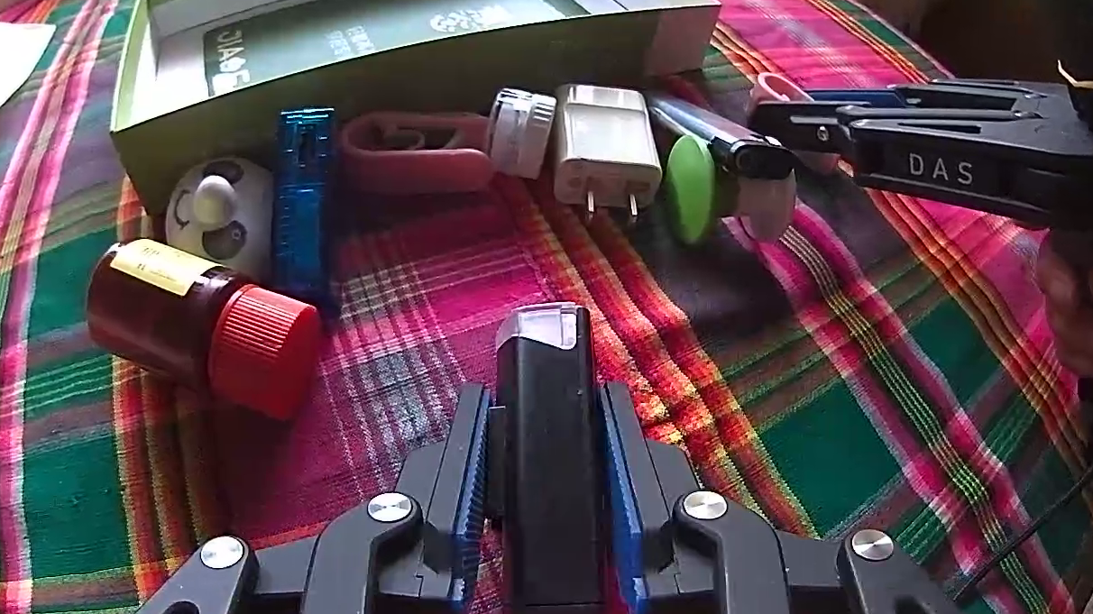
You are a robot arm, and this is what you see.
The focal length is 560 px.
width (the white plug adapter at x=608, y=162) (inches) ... 1.3
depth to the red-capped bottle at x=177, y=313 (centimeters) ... 10.3
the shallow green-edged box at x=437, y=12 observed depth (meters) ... 0.251
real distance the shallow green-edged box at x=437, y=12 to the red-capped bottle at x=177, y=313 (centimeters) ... 20.1
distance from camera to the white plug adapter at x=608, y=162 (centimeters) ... 16.5
